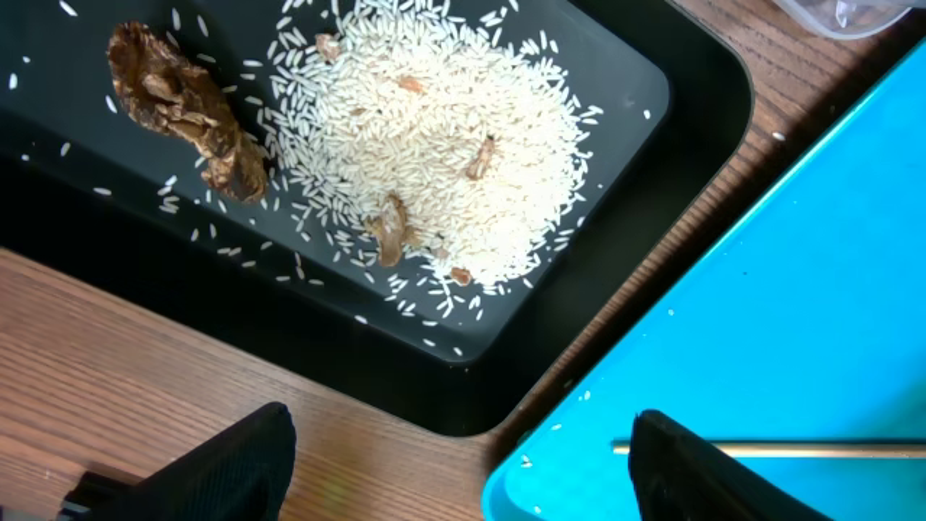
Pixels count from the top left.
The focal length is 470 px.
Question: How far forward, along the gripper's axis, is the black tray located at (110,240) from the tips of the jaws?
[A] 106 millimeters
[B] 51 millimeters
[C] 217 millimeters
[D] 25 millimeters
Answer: A

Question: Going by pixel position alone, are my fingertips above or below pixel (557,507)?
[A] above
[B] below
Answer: A

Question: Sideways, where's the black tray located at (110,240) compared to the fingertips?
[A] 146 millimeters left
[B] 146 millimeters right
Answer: A

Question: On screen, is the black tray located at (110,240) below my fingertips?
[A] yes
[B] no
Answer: B

